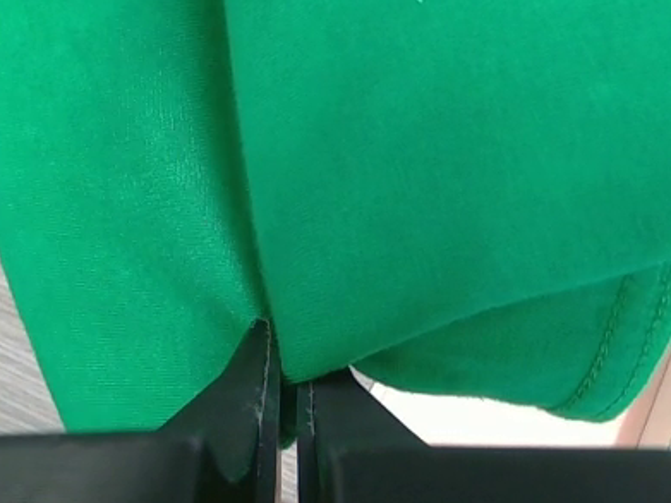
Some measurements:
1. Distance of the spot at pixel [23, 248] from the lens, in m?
The spot at pixel [23, 248] appears at a camera distance of 0.162 meters.
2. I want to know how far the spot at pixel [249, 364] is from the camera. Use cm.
The depth of the spot at pixel [249, 364] is 11.4 centimeters.
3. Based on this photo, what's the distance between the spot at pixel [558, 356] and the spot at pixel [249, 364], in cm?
A string stretched from the spot at pixel [558, 356] to the spot at pixel [249, 364] would measure 6.9 centimeters.
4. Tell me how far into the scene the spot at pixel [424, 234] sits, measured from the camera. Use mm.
The range from the camera to the spot at pixel [424, 234] is 137 millimeters.
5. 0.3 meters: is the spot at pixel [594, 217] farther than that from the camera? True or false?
false
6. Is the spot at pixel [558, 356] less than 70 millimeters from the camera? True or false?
false
